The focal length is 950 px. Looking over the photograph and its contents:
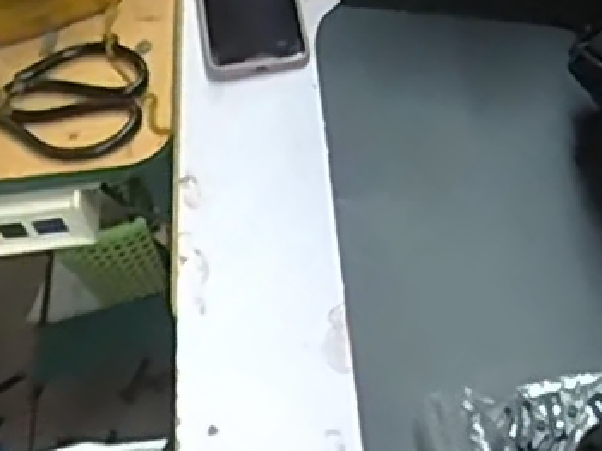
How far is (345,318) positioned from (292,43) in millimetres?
222

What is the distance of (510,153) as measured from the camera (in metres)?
0.66

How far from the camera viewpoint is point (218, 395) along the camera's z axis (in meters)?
0.59

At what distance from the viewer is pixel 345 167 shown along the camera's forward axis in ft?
2.16

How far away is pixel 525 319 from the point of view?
1.936 ft

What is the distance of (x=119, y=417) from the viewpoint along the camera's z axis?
137.8 cm

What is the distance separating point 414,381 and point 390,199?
130 mm

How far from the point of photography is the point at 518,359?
22.60 inches

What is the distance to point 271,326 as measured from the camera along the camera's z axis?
0.61 metres

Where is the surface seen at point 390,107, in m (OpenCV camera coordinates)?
(0.066, -0.086, 0.681)

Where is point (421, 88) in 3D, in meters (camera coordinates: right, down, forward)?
(0.090, -0.101, 0.687)

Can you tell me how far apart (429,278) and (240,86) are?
20.6 cm

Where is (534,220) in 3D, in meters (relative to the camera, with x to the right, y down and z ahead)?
(0.158, -0.004, 0.628)

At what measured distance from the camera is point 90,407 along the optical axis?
1.39m

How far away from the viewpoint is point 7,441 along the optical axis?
1374mm
